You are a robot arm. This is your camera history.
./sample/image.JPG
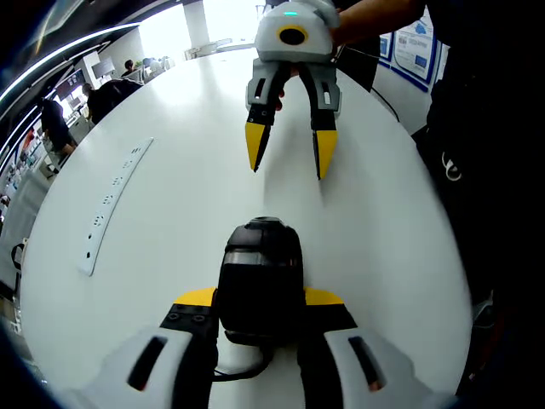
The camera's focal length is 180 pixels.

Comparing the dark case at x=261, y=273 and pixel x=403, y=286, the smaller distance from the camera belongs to the dark case at x=261, y=273.
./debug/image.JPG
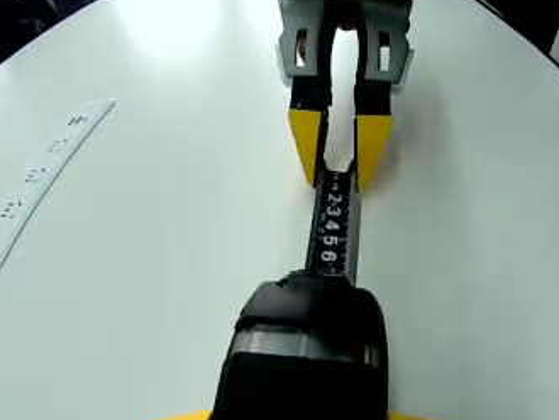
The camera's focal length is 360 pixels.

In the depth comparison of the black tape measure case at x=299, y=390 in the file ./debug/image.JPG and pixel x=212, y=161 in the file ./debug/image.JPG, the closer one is the black tape measure case at x=299, y=390 in the file ./debug/image.JPG.
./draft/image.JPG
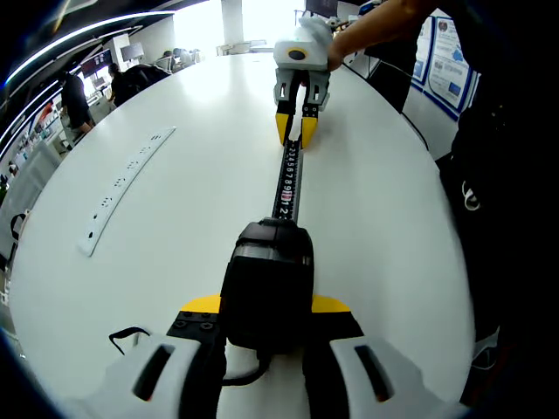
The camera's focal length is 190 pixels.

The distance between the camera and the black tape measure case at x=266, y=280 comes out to 7.6 centimetres.
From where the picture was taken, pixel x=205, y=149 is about 26.5 centimetres away.
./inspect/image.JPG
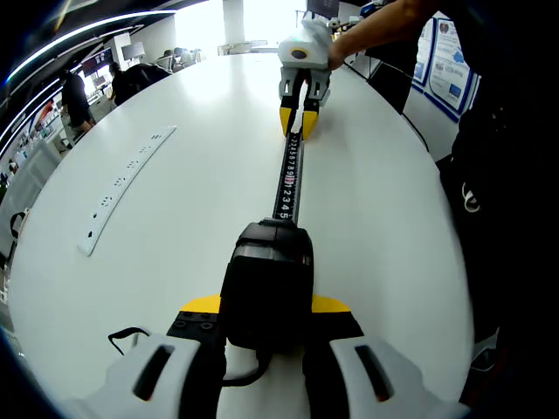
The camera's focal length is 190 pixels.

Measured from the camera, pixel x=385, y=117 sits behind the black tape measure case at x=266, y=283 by 30.9 centimetres.
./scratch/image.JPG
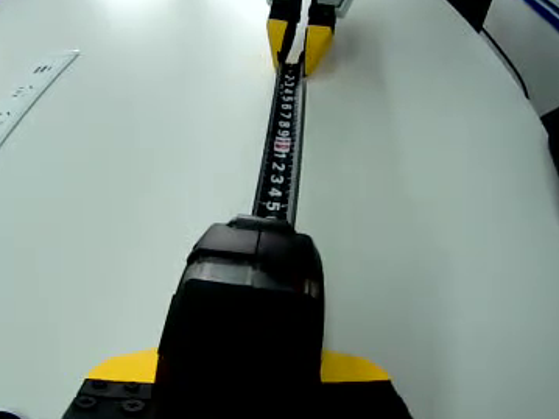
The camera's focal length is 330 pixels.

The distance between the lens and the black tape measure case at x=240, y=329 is 7.8 centimetres.
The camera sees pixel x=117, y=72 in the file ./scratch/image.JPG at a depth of 27.1 centimetres.
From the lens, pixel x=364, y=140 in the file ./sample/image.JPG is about 26.8 centimetres away.
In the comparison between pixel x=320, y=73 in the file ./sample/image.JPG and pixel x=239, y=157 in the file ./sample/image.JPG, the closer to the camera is pixel x=320, y=73 in the file ./sample/image.JPG.
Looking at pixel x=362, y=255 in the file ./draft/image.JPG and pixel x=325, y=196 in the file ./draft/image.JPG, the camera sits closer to pixel x=362, y=255 in the file ./draft/image.JPG.
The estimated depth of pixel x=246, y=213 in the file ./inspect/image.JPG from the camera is 19.6 centimetres.
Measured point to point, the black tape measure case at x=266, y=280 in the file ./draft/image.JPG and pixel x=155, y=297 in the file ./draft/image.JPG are 13.9 centimetres apart.
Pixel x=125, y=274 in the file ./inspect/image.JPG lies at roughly 14.5 centimetres from the camera.
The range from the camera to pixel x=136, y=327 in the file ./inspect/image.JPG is 11.4 centimetres.
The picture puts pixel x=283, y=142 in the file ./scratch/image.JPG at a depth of 22.2 centimetres.
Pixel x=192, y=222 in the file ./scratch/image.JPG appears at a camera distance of 18.7 centimetres.
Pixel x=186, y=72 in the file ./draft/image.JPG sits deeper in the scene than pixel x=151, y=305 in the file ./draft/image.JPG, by 64.4 centimetres.
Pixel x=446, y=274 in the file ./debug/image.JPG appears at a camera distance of 18.2 centimetres.
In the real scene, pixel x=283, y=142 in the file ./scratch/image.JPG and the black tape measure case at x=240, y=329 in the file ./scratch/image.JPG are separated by 16.3 centimetres, point to point.
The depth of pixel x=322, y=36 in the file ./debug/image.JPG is 21.3 centimetres.
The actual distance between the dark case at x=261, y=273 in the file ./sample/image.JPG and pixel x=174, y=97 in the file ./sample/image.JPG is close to 62.6 centimetres.
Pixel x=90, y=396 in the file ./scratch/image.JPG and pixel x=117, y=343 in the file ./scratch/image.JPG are 8.1 centimetres apart.
